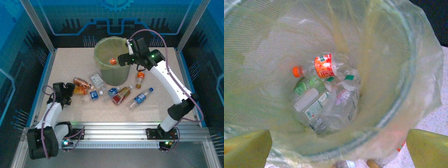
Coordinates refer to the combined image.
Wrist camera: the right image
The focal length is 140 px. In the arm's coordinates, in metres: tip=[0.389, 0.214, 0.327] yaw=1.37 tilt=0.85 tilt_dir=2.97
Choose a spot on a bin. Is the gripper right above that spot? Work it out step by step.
Bin: pixel (405, 87)
Where the gripper would land: (339, 137)
Gap right in the image ≈ 0.066 m
Gap up in the image ≈ 0.044 m
Image right, in the arm's axes = (cos(yaw), sin(yaw)) = (cos(1.37), sin(1.37)) = (0.199, 0.980)
Image up, in the arm's axes = (-sin(yaw), cos(yaw)) = (-0.980, 0.199)
Move = gap right × image right + gap up × image up = 0.066 × (0.199, 0.980) + 0.044 × (-0.980, 0.199) = (-0.030, 0.073) m
Goal = tip + move = (0.389, 0.214) + (-0.030, 0.073) = (0.359, 0.287) m
Distance to move = √((-0.030)² + 0.073²) = 0.079 m
Lined up (within 0.02 m)? 0.079 ≥ 0.02, so no
